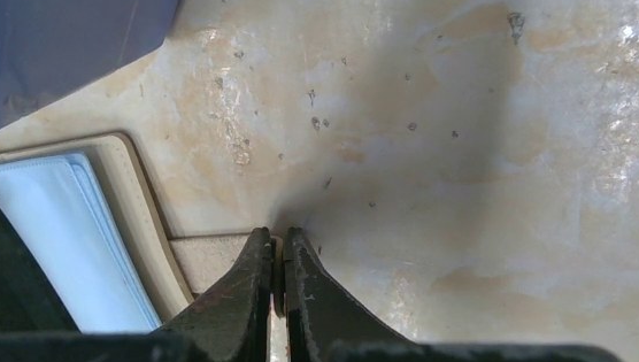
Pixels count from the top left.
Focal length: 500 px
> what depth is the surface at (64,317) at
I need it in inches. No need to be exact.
That's 8 in.
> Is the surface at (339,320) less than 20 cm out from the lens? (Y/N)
Y
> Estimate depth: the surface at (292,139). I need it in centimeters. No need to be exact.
Roughly 14 cm from the viewpoint.
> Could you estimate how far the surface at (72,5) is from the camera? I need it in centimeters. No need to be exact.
It's about 9 cm away.
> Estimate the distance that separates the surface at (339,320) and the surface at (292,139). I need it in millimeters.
Somewhere around 64 mm.
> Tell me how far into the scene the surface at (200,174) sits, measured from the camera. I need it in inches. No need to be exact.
It's roughly 6 in from the lens.
